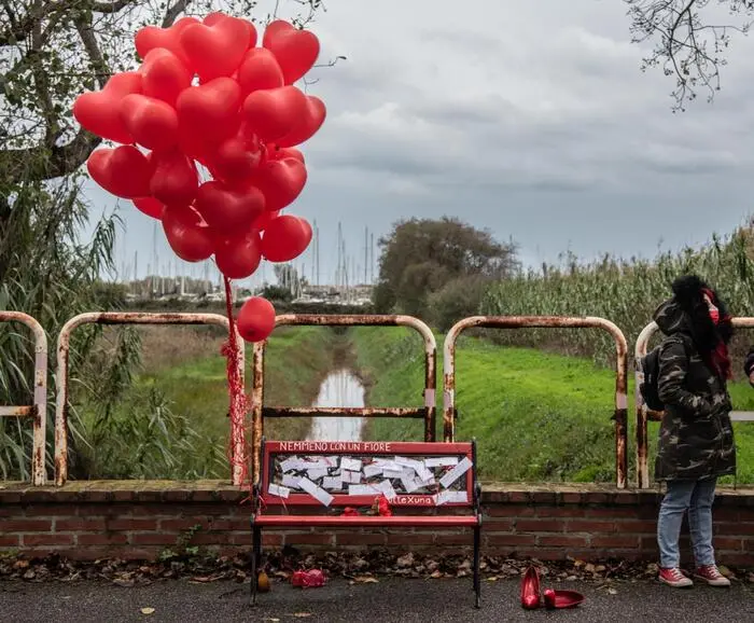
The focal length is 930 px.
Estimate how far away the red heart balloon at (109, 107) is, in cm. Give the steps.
Opposite edges: (124, 72), (123, 144)
Actual size ~ 28.5 cm
Size in the image = sqrt((124 - 123)**2 + (144 - 72)**2) = 72 px
Distance from the camera = focal length * actual size / size in the image = 930 * 28.5 / 72 = 368.1 cm
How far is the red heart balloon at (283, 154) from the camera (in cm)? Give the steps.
Opposite edges: (266, 151), (304, 156)
Actual size ~ 16.2 cm
Size in the image = sqrt((304 - 266)**2 + (156 - 151)**2) = 38 px
Distance from the camera = focal length * actual size / size in the image = 930 * 16.2 / 38 = 396.5 cm
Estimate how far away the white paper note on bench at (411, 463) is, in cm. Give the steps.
Opposite edges: (394, 458), (424, 466)
Actual size ~ 18.5 cm
Size in the image = sqrt((424 - 394)**2 + (466 - 458)**2) = 31 px
Distance from the camera = focal length * actual size / size in the image = 930 * 18.5 / 31 = 555.0 cm
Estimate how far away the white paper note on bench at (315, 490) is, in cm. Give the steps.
Opposite edges: (299, 479), (331, 502)
Actual size ~ 23.7 cm
Size in the image = sqrt((331 - 299)**2 + (502 - 479)**2) = 39 px
Distance from the camera = focal length * actual size / size in the image = 930 * 23.7 / 39 = 565.2 cm
